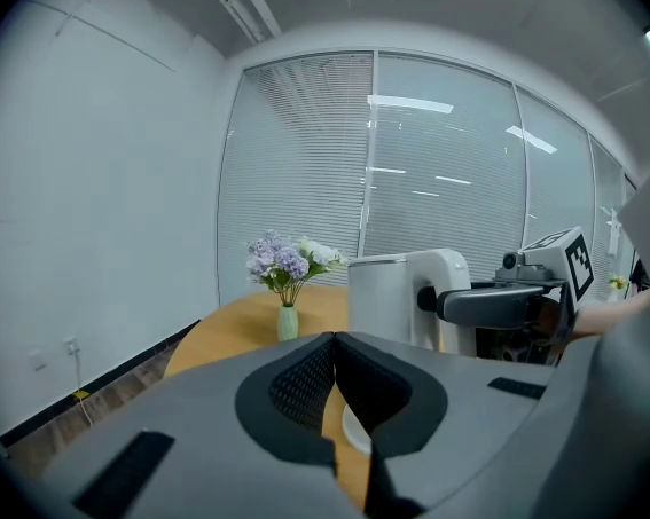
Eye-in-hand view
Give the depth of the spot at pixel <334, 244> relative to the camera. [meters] 1.056 meters
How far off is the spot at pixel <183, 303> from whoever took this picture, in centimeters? 109.8 centimeters
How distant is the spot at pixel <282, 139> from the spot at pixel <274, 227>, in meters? 0.614 meters
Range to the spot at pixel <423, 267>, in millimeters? 178 millimeters
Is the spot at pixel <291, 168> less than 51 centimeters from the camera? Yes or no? No
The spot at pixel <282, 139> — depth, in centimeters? 100.5 centimeters
